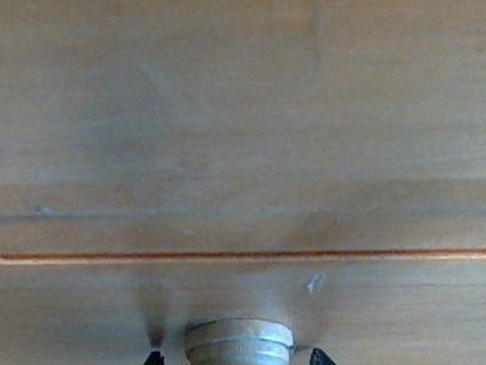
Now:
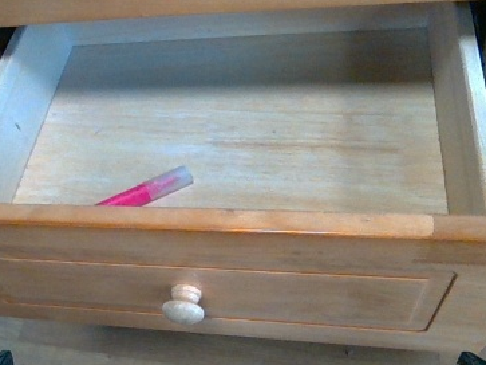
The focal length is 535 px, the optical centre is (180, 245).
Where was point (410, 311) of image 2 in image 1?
out of view
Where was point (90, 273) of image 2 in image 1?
out of view
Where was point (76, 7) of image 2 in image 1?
out of view
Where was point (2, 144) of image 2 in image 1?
out of view
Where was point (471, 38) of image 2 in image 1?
out of view
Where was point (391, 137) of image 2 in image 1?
out of view
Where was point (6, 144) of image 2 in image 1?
out of view
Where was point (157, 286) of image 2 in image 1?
out of view
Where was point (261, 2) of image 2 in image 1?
out of view
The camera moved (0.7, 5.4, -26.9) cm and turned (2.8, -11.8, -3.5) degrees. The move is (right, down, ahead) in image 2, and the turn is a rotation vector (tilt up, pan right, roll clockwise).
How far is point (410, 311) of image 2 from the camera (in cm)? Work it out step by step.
In image 1: out of view, so can't triangulate
Estimated depth ≈ 30.9 cm
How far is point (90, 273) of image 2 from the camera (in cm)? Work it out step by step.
In image 1: out of view, so can't triangulate
Estimated depth ≈ 32.5 cm
